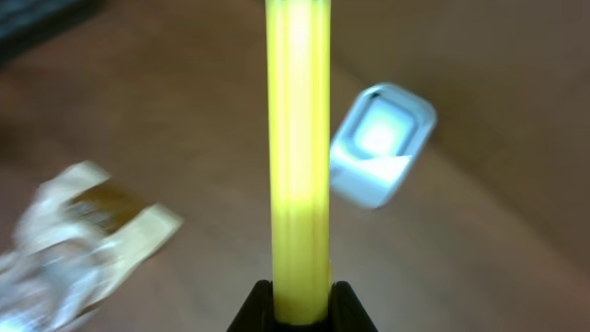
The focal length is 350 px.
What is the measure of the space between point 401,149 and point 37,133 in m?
0.467

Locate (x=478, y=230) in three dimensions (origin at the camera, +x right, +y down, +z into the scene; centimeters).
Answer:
(23.8, 8.4, 43.5)

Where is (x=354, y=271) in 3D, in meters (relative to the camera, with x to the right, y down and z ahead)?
(0.072, 0.125, 0.405)

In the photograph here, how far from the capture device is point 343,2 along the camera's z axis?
1.563ft

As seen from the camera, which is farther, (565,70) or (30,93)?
(30,93)

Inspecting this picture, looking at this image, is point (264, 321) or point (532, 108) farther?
point (532, 108)

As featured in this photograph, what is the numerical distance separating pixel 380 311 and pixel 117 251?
30.1cm

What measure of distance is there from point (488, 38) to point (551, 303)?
0.323 metres

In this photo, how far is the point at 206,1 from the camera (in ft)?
1.919

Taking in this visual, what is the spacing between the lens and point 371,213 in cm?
43.7

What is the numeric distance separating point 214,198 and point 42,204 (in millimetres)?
201

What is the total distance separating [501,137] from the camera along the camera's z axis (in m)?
0.398

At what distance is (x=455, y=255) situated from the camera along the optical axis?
41.9 cm

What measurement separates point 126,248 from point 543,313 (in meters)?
0.493

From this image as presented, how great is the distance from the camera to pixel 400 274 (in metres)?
0.406

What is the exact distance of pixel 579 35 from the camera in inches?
10.92

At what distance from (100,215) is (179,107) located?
0.176m

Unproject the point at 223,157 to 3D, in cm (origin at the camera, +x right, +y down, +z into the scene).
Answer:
(-9.4, -1.1, 46.1)

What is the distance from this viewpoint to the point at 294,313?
71mm

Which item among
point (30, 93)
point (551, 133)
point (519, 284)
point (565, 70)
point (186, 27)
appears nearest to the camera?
point (565, 70)

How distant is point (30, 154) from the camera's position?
449 millimetres

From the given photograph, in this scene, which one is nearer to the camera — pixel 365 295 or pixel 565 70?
pixel 565 70

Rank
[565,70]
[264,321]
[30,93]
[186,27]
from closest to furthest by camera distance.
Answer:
[264,321] → [565,70] → [30,93] → [186,27]
